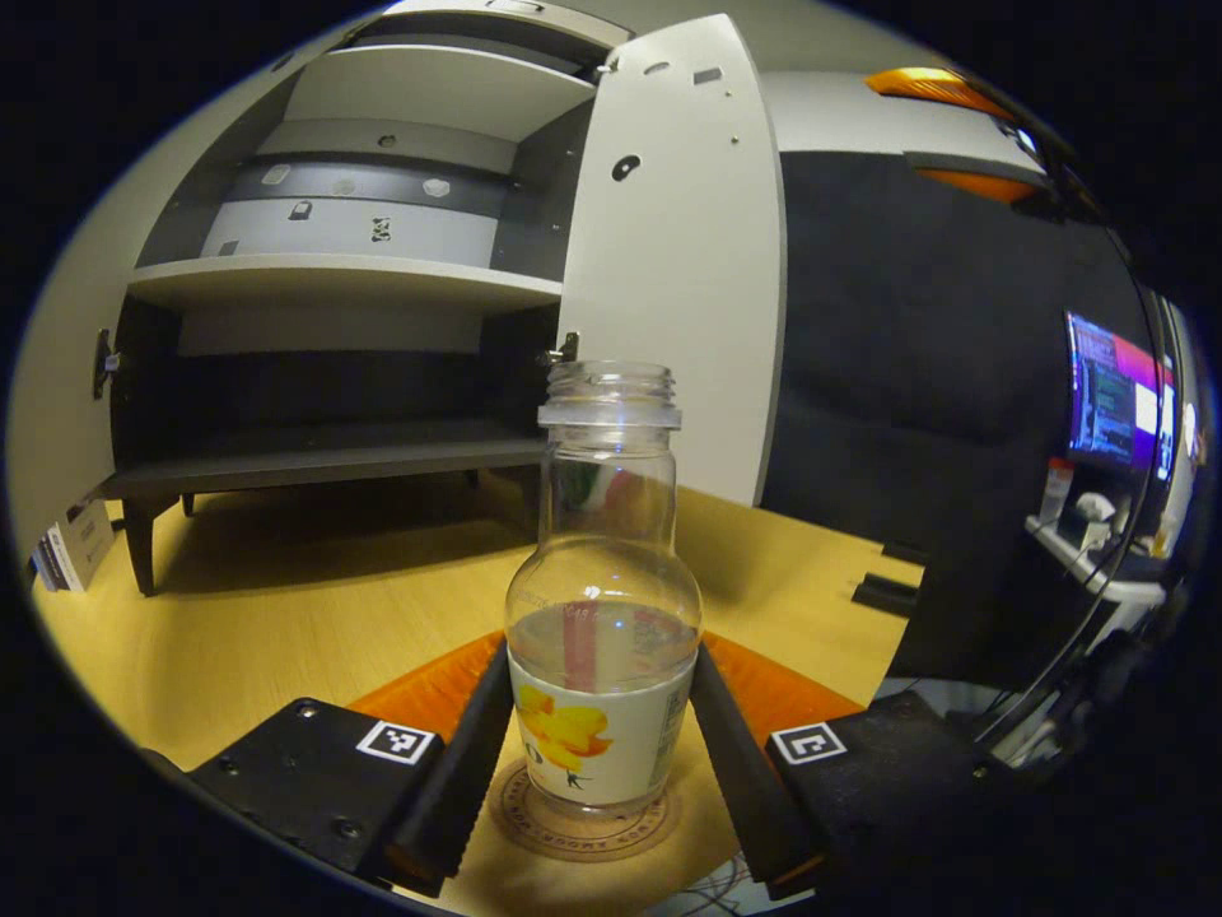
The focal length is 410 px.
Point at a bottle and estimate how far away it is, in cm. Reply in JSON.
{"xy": [602, 603], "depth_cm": 9.8}
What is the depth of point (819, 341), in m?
0.910
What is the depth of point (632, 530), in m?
0.104
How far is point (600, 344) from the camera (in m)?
0.370
